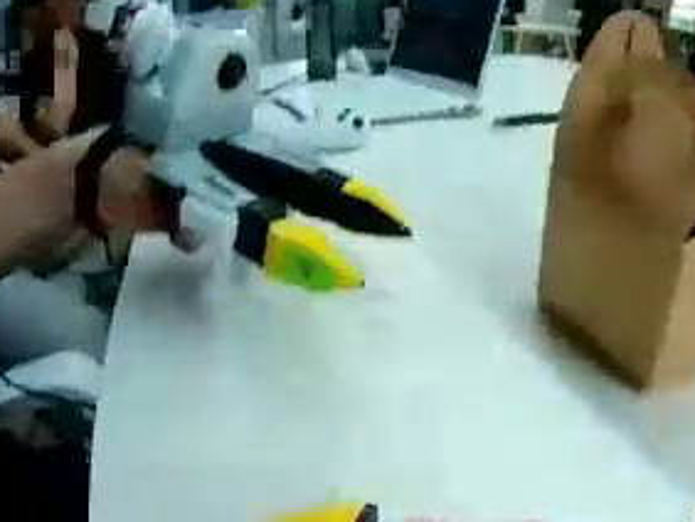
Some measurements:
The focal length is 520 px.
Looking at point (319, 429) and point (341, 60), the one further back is point (341, 60).
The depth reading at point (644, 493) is 16 cm.
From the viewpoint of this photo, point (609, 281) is 22 cm away.
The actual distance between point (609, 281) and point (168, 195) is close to 23 cm.
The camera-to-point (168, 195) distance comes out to 28 cm.
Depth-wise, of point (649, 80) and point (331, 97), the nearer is point (649, 80).
